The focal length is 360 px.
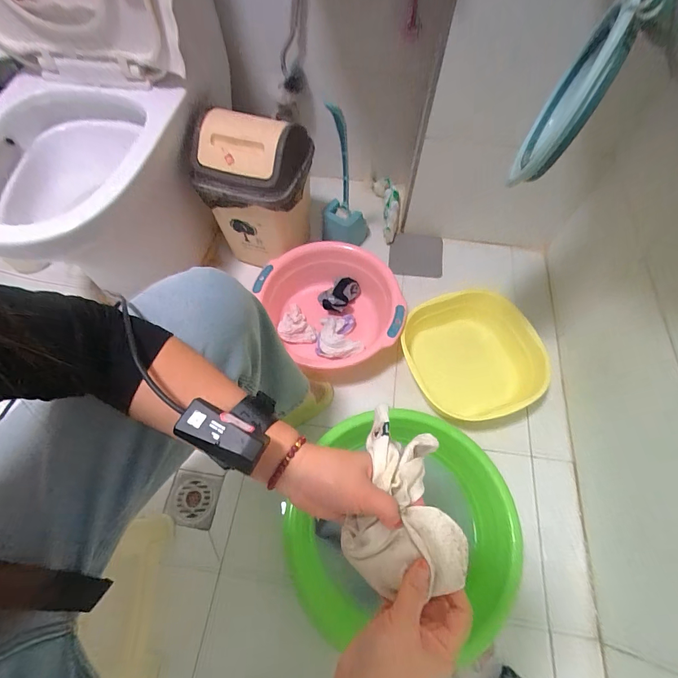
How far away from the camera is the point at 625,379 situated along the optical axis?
0.76m

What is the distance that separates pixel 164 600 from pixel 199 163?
2.657 feet

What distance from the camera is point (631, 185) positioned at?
2.738 feet

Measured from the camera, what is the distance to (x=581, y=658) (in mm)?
625

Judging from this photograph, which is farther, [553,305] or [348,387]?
[553,305]

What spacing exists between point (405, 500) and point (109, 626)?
1.819 feet

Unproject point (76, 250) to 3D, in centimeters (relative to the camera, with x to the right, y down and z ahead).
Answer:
(-69.9, -23.7, 96.9)

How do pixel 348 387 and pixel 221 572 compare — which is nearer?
pixel 221 572

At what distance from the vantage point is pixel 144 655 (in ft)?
1.76

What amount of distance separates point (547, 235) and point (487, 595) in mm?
887

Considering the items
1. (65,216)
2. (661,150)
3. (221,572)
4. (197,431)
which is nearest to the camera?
(197,431)

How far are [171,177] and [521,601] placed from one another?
1106 millimetres

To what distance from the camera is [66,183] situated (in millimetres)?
845

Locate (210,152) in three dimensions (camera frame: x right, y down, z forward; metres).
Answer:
(-0.263, -0.383, 0.745)

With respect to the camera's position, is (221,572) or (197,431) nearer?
(197,431)

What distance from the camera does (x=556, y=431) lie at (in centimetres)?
81.3

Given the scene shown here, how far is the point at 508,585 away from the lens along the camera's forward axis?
1.880ft

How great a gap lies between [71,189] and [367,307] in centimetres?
76.3

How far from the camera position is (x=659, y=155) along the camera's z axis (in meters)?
0.76

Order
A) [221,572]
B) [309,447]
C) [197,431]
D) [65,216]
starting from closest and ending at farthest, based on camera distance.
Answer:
[197,431], [309,447], [221,572], [65,216]

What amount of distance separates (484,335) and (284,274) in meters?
0.51

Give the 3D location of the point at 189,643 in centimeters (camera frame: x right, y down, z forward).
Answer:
(-23.0, 46.8, 55.9)

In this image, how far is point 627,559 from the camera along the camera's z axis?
0.64 m
